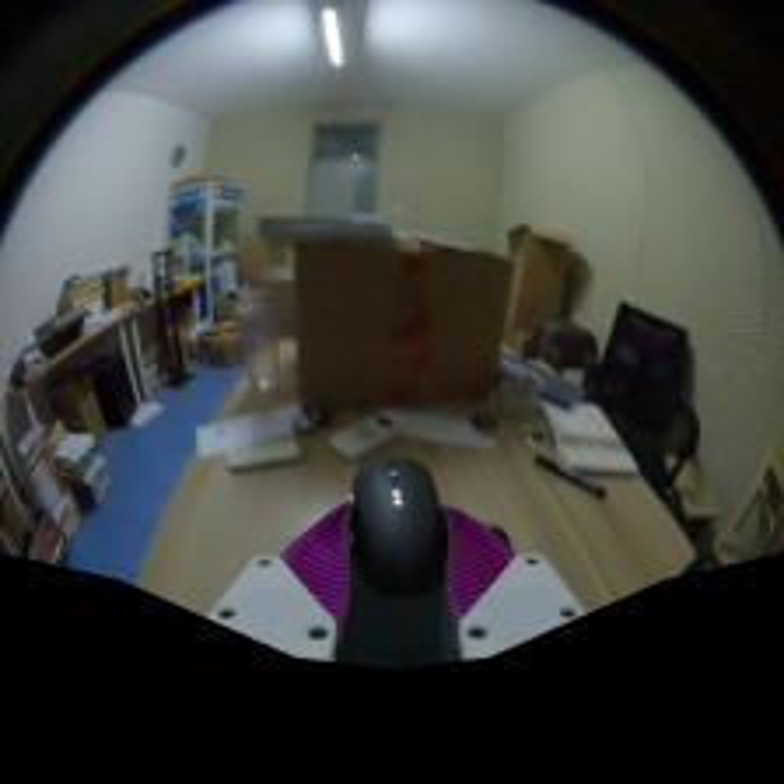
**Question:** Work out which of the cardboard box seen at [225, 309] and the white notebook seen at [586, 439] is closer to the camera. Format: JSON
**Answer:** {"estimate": "white notebook"}

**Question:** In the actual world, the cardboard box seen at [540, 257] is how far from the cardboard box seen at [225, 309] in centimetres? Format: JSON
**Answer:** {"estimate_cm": 297.1}

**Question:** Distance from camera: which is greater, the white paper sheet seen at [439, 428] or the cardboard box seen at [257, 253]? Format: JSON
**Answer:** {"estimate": "cardboard box"}

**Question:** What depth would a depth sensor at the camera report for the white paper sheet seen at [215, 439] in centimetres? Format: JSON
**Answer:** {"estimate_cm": 47.2}

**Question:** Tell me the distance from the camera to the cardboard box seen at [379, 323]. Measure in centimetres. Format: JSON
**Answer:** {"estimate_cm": 52.3}

